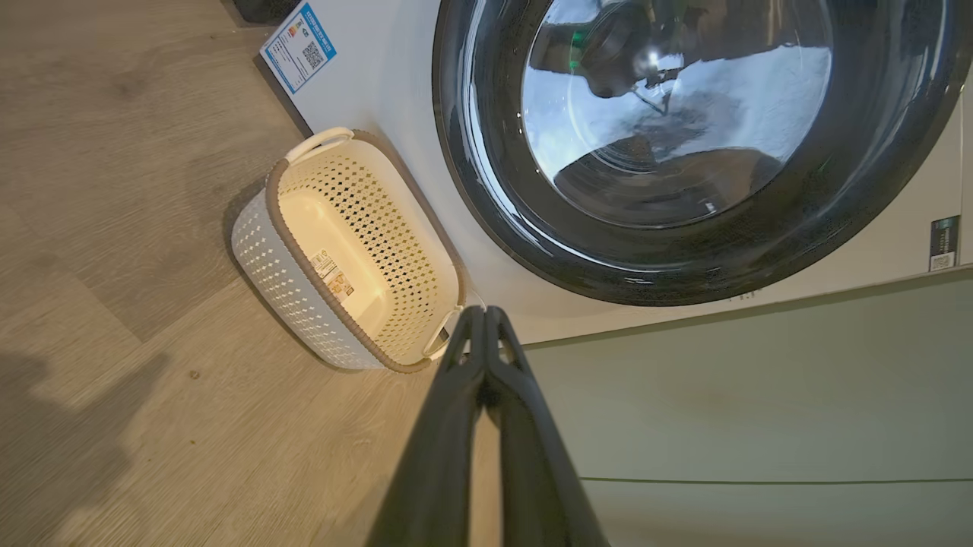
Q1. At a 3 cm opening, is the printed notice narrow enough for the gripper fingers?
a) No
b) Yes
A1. a) No

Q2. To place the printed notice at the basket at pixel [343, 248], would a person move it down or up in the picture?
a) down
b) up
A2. a) down

